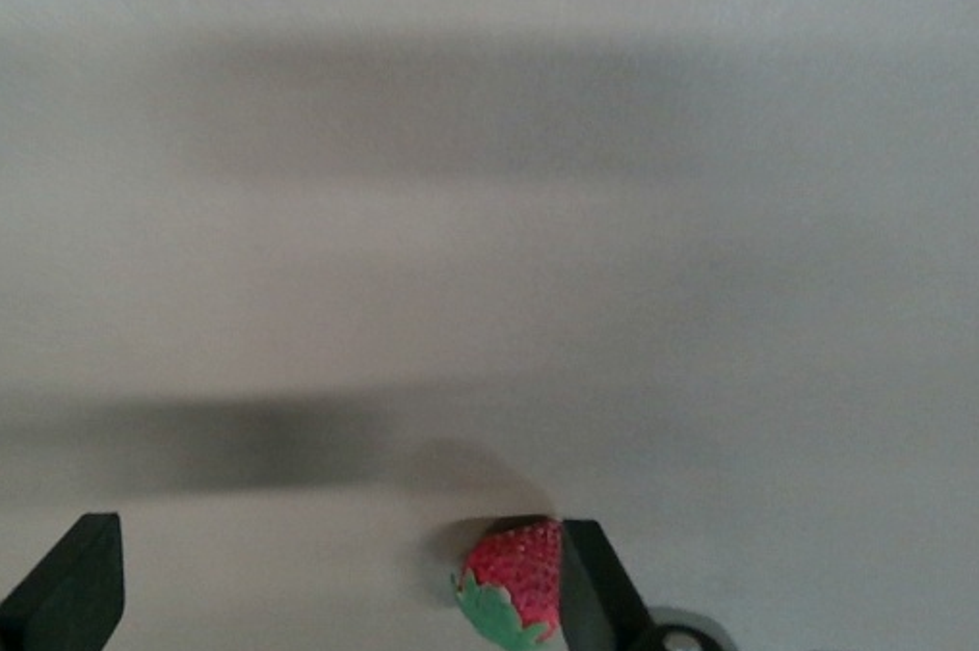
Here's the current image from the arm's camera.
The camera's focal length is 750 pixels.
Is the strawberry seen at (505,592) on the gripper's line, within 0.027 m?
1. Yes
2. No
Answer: 2
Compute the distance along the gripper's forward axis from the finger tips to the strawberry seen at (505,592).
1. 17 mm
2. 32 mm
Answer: 2
